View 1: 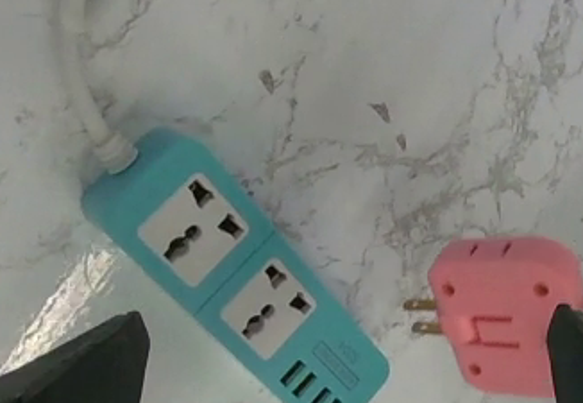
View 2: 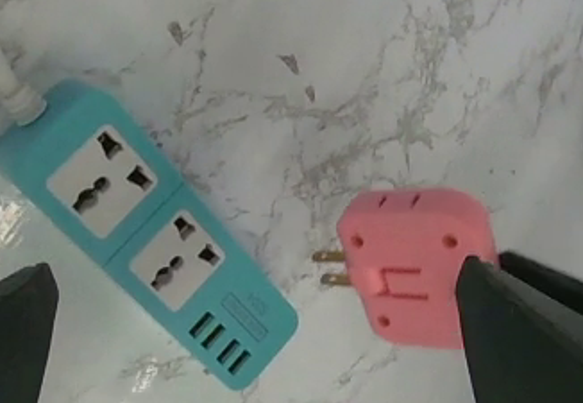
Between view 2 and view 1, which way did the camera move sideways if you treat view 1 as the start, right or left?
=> Right
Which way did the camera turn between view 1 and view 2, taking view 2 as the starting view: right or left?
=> Left
